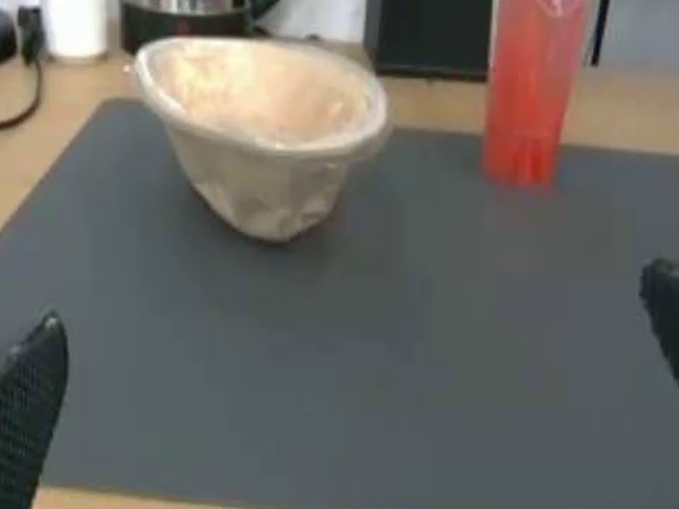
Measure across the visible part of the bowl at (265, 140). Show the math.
Real size ≈ 12.7 cm
Endpoints: (169, 137), (381, 144)
Size in the image = sqrt((381 - 169)^2 + (144 - 137)^2) = 212 px
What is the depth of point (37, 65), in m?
0.70
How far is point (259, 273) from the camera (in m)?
0.43
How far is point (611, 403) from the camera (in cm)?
35.2
